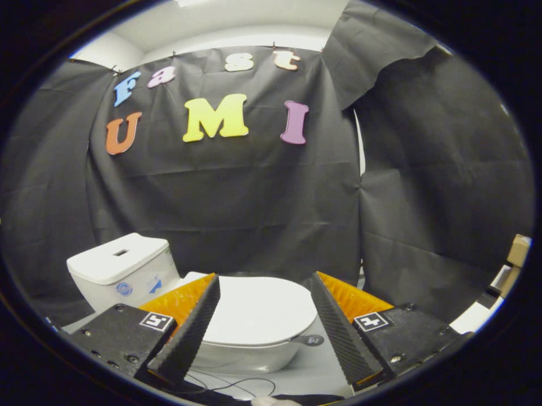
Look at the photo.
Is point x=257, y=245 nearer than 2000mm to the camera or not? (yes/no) Yes
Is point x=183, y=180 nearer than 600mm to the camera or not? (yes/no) No
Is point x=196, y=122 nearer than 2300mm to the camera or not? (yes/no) Yes
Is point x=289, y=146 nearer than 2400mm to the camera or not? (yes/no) Yes
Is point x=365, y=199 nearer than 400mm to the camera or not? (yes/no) No
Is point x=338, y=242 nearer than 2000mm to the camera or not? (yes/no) Yes
